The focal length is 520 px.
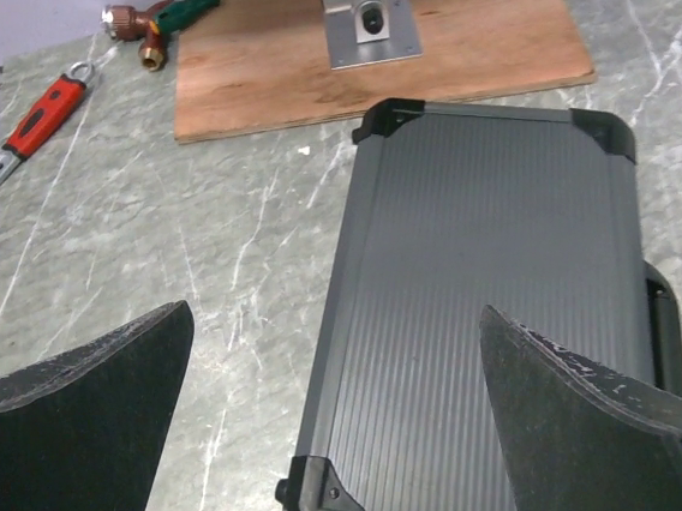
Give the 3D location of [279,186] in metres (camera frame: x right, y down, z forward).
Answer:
(-0.060, -0.068, 0.511)

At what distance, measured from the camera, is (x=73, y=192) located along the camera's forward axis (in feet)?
1.76

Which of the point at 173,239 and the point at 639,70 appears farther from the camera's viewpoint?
the point at 639,70

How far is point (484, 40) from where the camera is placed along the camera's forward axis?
1.821ft

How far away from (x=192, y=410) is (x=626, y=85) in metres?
0.52

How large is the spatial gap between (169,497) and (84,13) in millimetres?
562

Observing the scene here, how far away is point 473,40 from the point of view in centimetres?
55.7

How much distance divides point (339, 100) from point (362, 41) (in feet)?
0.26

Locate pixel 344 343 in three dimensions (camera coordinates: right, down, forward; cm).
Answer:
(0.2, 5.6, 33.0)

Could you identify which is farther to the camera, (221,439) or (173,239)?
(173,239)

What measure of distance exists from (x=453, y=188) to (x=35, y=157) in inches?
17.99

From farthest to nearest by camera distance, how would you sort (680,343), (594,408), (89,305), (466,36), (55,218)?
(466,36) → (55,218) → (89,305) → (680,343) → (594,408)

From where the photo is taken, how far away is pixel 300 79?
1.824 ft

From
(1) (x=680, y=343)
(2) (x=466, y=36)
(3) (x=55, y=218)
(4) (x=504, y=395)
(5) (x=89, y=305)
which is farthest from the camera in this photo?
(2) (x=466, y=36)

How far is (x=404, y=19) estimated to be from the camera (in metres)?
0.58

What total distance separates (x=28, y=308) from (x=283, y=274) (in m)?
0.24

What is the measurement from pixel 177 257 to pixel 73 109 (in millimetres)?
245

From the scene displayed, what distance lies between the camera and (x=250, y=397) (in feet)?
1.38

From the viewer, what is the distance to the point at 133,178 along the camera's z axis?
536 mm

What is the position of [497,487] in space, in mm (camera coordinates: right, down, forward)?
(86, 127, 280)

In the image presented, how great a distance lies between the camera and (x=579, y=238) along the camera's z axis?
1.117ft

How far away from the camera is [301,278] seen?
1.521ft

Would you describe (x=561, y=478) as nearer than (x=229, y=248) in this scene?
Yes
